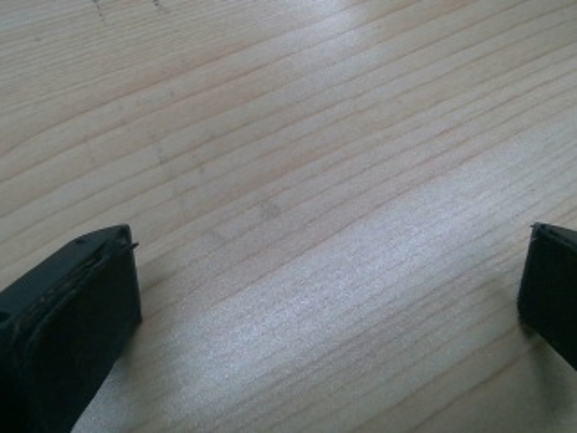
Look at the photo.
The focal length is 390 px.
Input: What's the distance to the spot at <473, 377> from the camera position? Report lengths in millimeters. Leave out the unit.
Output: 89
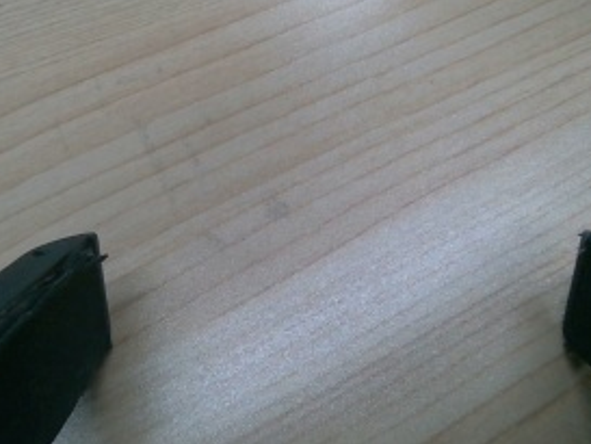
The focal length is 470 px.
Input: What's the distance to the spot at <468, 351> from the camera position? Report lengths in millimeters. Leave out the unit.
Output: 95
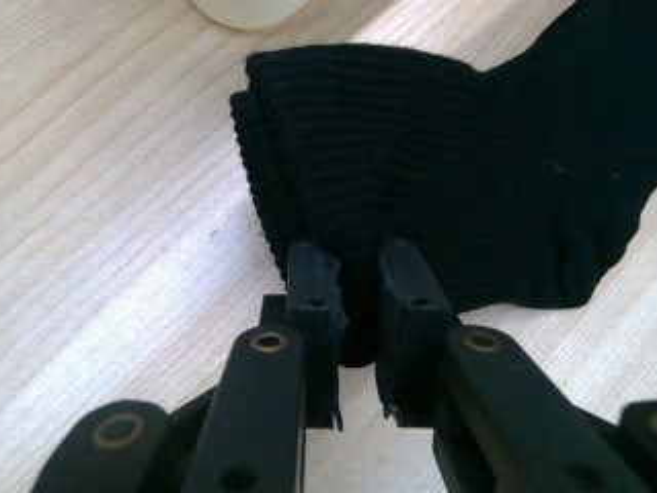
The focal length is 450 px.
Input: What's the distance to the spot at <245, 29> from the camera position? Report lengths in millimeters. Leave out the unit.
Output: 174
